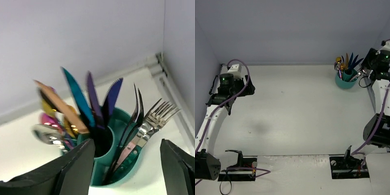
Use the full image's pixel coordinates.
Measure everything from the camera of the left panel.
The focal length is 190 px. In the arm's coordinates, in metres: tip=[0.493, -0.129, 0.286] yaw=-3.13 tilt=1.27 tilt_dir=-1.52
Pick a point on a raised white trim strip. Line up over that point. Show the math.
Raised white trim strip: pixel (177, 93)
Spot straight below the gripper: (145, 179)
Error right in the image ≈ 0.088 m
Error up in the image ≈ 0.211 m
Image right, in the arm's axes = (cos(yaw), sin(yaw)) = (cos(-3.13), sin(-3.13)) = (-1.000, -0.012)
Image up, in the arm's axes = (-sin(yaw), cos(yaw)) = (0.012, -1.000)
Move = error right × image right + error up × image up = 0.088 × (-1.000, -0.012) + 0.211 × (0.012, -1.000) = (-0.085, -0.212) m
Goal = tip + move = (0.493, -0.129) + (-0.085, -0.212) = (0.408, -0.341) m
Length of the move = √((-0.085)² + (-0.212)²) = 0.228 m
Lined up to begin with (within 0.02 m)? 0.228 ≥ 0.02, so no
